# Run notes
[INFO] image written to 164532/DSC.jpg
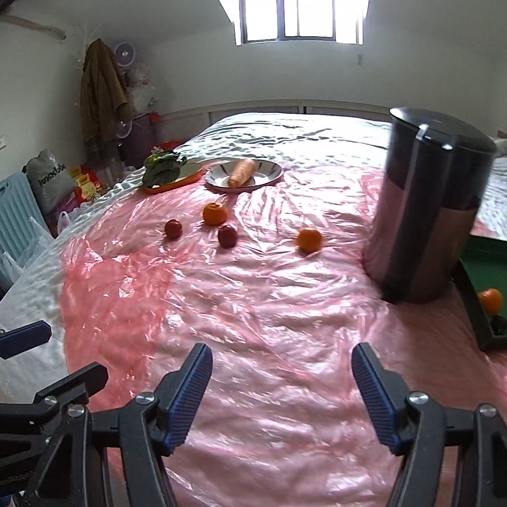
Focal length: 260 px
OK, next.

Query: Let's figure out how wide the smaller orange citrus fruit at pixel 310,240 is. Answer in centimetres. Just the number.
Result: 4.2
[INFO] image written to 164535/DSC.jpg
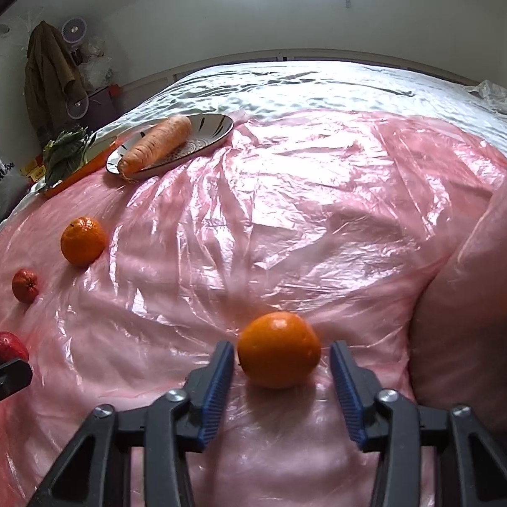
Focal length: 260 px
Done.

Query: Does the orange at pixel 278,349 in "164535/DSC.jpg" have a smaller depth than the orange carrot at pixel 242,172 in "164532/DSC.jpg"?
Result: yep
